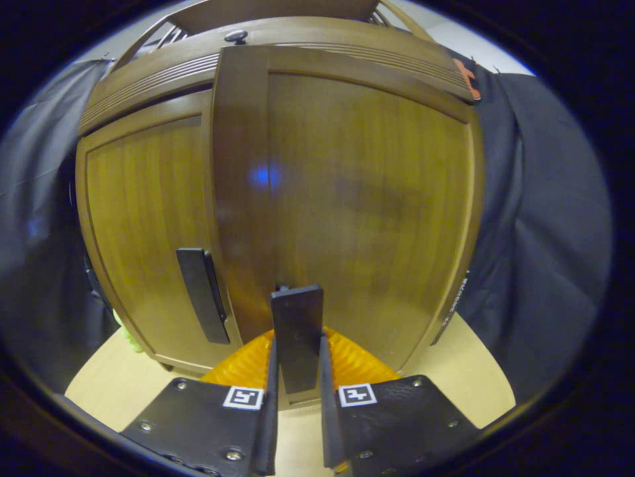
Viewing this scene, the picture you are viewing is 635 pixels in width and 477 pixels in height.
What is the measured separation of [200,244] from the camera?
180 mm

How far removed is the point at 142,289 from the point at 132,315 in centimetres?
8.7

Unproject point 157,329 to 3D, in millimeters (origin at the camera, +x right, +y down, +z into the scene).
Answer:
(-238, 157, 225)

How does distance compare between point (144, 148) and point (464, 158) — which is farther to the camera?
point (464, 158)

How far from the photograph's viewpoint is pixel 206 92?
12.7 centimetres

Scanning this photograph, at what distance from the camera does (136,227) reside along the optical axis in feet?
0.543

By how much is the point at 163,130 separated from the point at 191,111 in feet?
0.115

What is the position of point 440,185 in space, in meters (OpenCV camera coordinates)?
(0.121, -0.059, 0.176)

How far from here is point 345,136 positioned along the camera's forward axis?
15.0 centimetres

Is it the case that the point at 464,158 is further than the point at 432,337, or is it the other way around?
the point at 432,337

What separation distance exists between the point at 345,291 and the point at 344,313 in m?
0.034

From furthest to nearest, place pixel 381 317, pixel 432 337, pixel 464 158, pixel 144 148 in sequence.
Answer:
pixel 432 337 → pixel 381 317 → pixel 464 158 → pixel 144 148

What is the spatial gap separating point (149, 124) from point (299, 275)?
22.6 cm

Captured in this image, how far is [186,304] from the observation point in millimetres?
206

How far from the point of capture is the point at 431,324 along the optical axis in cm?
26.2

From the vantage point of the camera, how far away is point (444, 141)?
0.536 feet

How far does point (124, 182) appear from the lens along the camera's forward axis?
0.146 m

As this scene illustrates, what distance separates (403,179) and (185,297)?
0.268m

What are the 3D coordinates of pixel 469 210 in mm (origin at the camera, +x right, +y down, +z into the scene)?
(174, -37, 195)

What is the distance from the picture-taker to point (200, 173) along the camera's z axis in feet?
0.511

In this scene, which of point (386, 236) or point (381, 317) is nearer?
point (386, 236)

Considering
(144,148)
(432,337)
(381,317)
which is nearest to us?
(144,148)

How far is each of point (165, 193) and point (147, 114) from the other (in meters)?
0.103
